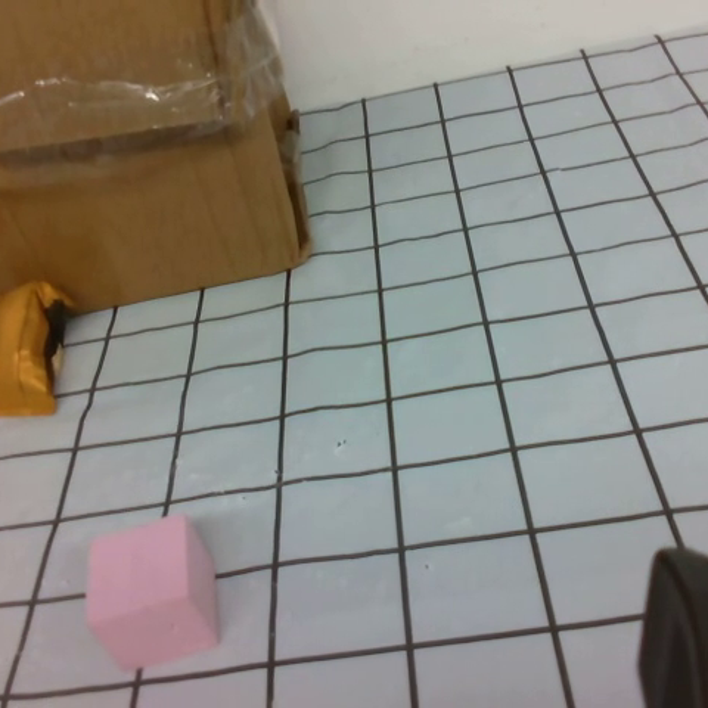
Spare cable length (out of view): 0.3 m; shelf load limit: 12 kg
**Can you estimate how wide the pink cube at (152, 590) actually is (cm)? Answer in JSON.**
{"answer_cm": 5.3}

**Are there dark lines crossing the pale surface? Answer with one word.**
Yes

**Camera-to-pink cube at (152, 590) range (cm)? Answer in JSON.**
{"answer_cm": 32.1}

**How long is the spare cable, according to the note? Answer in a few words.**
0.3 m

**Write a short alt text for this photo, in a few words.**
Pink block on a white gridded surface

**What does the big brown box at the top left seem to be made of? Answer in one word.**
Cardboard

